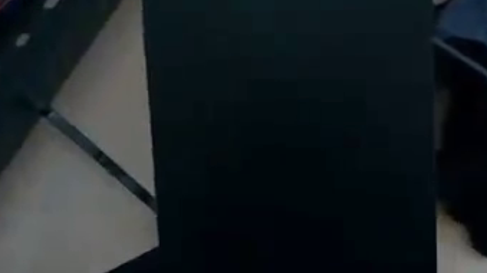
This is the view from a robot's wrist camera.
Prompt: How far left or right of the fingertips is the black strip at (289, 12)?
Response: left by 0.5 in

